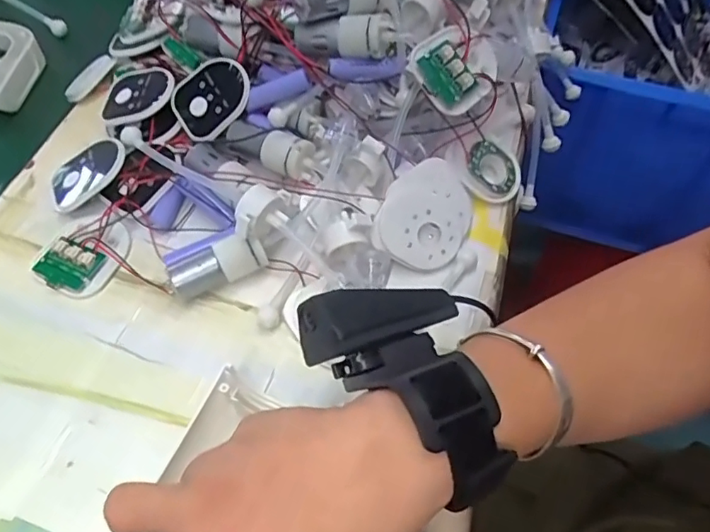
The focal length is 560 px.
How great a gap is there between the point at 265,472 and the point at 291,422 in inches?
0.87

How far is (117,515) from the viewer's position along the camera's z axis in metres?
0.211

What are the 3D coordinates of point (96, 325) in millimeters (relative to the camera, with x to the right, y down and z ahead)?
(-155, 35, 332)

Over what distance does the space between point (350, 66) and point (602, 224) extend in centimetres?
42.5

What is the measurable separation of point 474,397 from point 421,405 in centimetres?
2.1

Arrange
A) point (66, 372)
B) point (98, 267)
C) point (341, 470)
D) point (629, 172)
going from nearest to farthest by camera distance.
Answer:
point (341, 470), point (66, 372), point (98, 267), point (629, 172)

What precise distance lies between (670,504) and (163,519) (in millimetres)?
295

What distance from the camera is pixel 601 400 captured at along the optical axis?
0.260 metres

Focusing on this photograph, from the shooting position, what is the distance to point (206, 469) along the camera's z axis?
21.8 centimetres

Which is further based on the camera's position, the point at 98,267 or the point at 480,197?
the point at 480,197

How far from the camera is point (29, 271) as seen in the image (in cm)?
34.8

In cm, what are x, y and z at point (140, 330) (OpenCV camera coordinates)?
(-12.8, 3.9, 33.2)

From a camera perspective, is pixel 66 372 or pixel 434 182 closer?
pixel 66 372

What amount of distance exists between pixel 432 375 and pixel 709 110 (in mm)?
430

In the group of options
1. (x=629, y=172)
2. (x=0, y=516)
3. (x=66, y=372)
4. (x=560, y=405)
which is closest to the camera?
(x=560, y=405)

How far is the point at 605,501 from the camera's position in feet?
1.195

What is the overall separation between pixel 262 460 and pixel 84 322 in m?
0.178

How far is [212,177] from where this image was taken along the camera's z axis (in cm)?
35.2

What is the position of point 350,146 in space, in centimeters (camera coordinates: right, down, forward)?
(-0.3, -7.6, 35.1)

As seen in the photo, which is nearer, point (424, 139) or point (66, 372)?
point (66, 372)

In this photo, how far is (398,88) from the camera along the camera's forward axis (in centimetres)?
38.5

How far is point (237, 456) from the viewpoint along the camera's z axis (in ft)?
0.711

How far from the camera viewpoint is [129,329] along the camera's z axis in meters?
0.331
